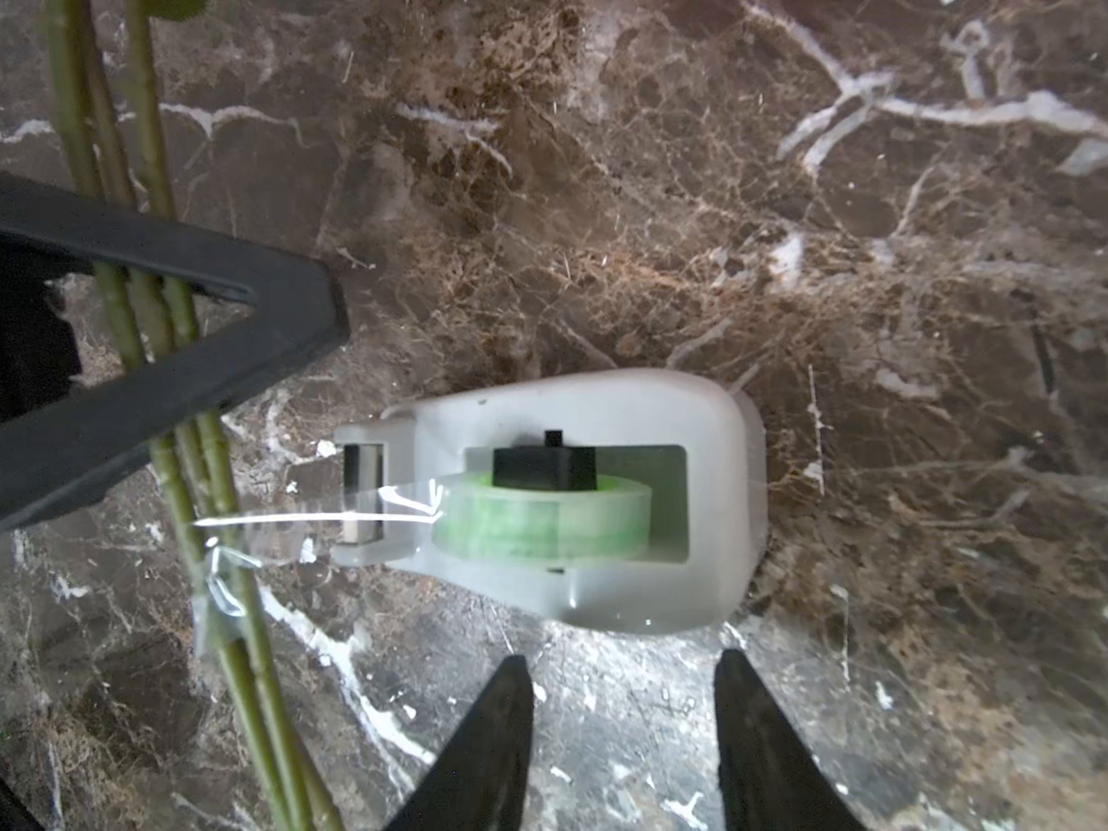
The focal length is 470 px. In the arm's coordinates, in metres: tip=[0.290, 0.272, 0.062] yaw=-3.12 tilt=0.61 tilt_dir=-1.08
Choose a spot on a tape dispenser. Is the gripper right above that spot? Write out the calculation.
Tape dispenser: at (585, 504)
Going straight down, the gripper lands at: (675, 602)
Offset right in the image: about -0.007 m
Offset up in the image: about 0.033 m
Image right, in the arm's axes = (cos(yaw), sin(yaw)) = (cos(-3.12), sin(-3.12)) = (-1.000, -0.022)
Image up, in the arm's axes = (-sin(yaw), cos(yaw)) = (0.022, -1.000)
Move = offset right * image right + offset up * image up = -0.007 * (-1.000, -0.022) + 0.033 * (0.022, -1.000) = (0.008, -0.033) m
Target = tip + move = (0.290, 0.272) + (0.008, -0.033) = (0.298, 0.239) m
Length of the move = sqrt(0.008^2 + (-0.033)^2) = 0.034 m
Lined up (within 0.02 m)? 0.034 >= 0.02, so no
